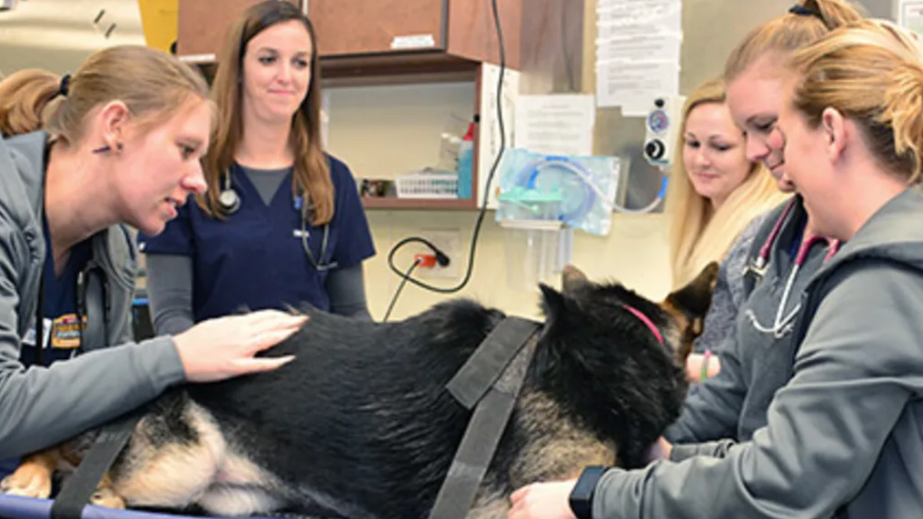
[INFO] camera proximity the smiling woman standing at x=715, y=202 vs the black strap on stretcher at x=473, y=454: black strap on stretcher
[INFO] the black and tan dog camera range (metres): 2.10
